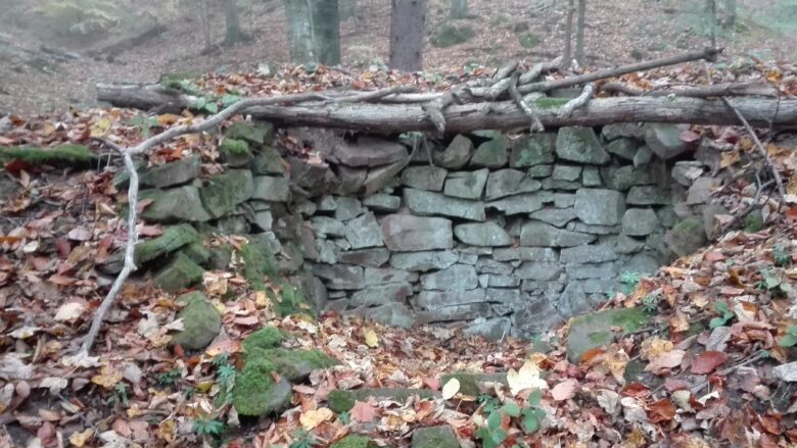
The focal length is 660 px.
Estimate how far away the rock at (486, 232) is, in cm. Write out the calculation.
Opposite edges: (453, 234), (508, 234)
Physical size ~ 29.2 cm
Size in pixels = 508 - 453 = 55 px
Depth = focal length * physical size / size in pixels = 660 * 29.2 / 55 = 350.4 cm
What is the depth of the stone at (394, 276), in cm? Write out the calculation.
Opposite edges: (364, 277), (418, 276)
Physical size ~ 29.0 cm
Size in pixels = sqrt((418 - 364)**2 + (277 - 276)**2) = 54 px
Depth = focal length * physical size / size in pixels = 660 * 29.0 / 54 = 354.4 cm
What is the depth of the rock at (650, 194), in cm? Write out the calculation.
Opposite edges: (626, 197), (669, 195)
Physical size ~ 23.7 cm
Size in pixels = sqrt((669 - 626)**2 + (197 - 195)**2) = 43 px
Depth = focal length * physical size / size in pixels = 660 * 23.7 / 43 = 363.8 cm
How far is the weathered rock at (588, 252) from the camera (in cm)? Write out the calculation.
Opposite edges: (559, 257), (617, 253)
Physical size ~ 36.4 cm
Size in pixels = sqrt((617 - 559)**2 + (257 - 253)**2) = 58 px
Depth = focal length * physical size / size in pixels = 660 * 36.4 / 58 = 414.2 cm
